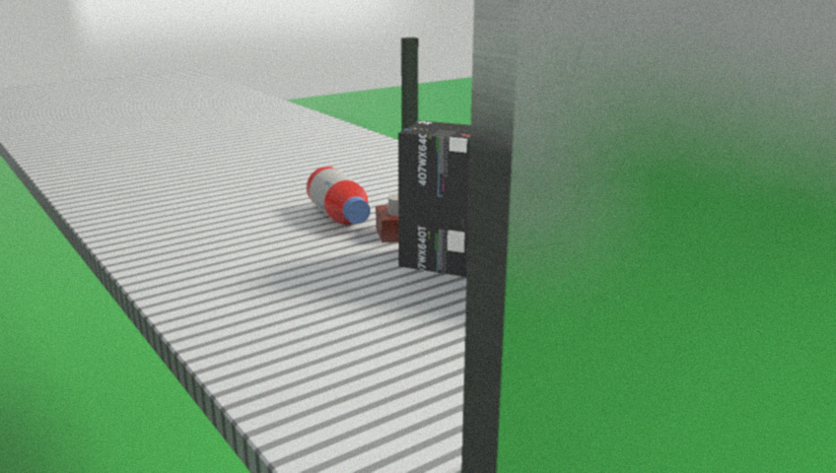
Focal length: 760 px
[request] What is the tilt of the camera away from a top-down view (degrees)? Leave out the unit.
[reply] 69
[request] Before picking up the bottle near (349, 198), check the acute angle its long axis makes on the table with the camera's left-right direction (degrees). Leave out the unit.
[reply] 63
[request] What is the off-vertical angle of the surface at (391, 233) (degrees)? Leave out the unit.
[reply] 0
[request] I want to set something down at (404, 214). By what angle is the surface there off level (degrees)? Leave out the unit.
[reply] 90
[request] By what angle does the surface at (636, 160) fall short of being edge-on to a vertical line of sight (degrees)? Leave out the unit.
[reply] 0
